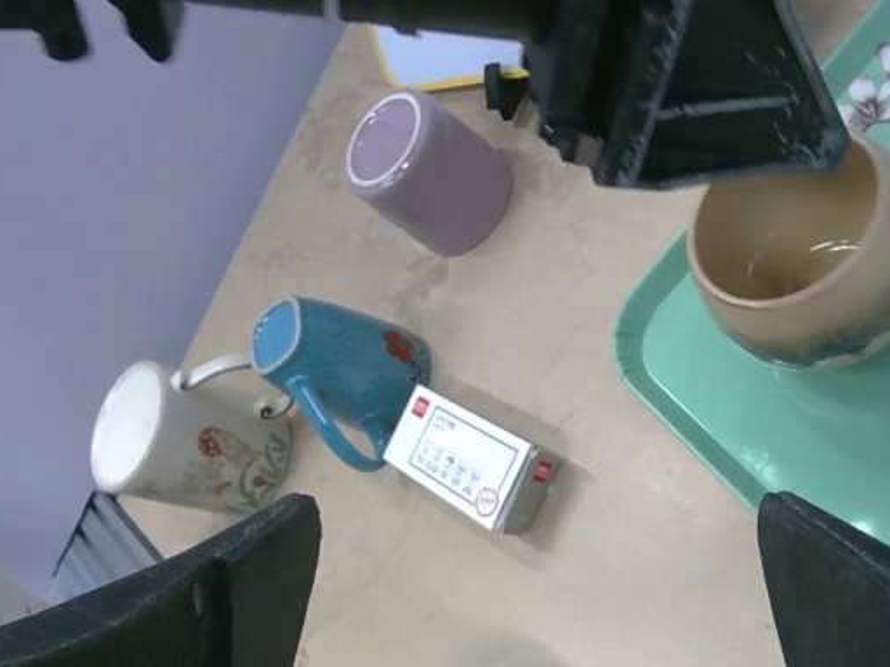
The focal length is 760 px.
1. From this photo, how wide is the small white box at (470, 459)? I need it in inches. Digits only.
2.1
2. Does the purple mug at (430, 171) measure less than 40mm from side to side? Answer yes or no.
No.
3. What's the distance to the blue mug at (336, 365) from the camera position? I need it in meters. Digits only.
0.488
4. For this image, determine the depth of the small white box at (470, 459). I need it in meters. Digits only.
0.452
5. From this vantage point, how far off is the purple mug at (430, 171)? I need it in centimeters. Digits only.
49.3
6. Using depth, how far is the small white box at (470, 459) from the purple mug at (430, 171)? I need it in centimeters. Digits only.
19.4
